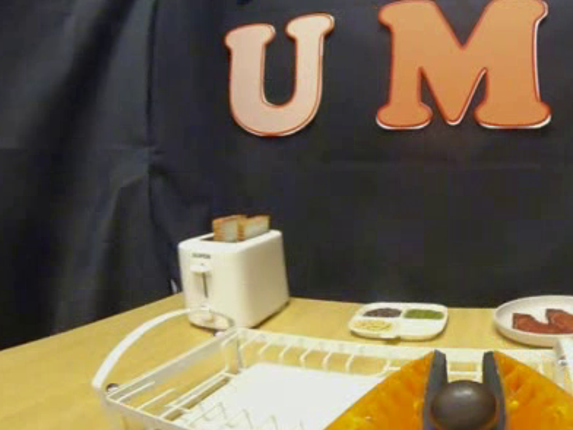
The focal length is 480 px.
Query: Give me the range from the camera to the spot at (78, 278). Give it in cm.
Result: Around 108.4 centimeters
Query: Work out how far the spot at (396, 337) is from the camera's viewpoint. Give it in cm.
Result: Around 68.5 centimeters
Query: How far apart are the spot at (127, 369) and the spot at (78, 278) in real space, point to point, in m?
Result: Around 0.588 meters
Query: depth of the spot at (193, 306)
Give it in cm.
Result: Around 75.3 centimeters
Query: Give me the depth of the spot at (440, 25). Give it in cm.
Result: Around 85.3 centimeters
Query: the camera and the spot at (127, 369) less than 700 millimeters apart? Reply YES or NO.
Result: YES
